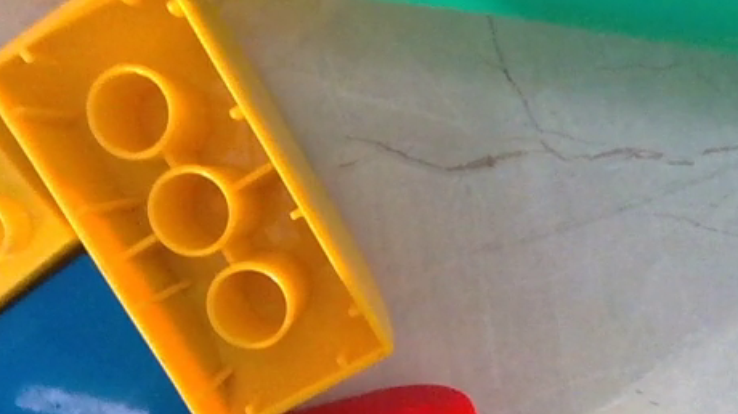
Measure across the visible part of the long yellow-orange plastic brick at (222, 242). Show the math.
Real span ≈ 6.4 cm
Endpoints: (68, 1), (318, 392)
Apparent span = sqrt((318 - 68)^2 + (392 - 1)^2) = 464 px
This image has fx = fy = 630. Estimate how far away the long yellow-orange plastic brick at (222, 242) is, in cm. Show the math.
Depth = focal length * real span / apparent span = 630 * 6.4 / 464 = 8.7 cm
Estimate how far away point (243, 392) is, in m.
0.10
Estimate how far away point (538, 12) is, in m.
0.07
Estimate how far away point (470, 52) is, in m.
0.10
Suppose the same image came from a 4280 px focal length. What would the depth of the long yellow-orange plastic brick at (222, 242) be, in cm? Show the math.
Depth = focal length * real span / apparent span = 4280 * 6.4 / 464 = 59.0 cm
